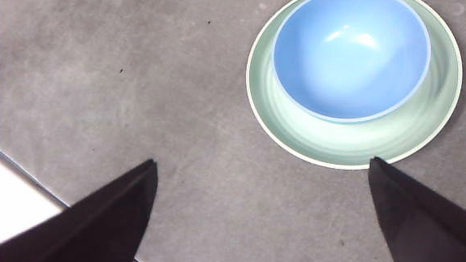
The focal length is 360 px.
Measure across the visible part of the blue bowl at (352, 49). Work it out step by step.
True size ≈ 13.5 cm
Edges: (273, 54), (429, 54)
Size in the image = 429 - 273 = 156 px
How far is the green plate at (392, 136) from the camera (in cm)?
33.5
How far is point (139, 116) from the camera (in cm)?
41.5
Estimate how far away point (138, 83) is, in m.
0.435
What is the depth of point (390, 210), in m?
0.105
